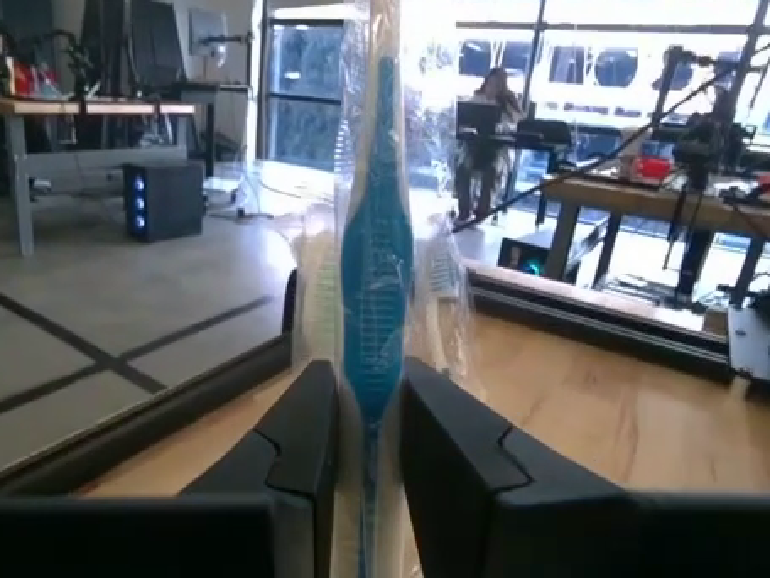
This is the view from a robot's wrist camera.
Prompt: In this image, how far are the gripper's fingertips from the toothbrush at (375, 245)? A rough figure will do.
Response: Estimated at 4 cm.

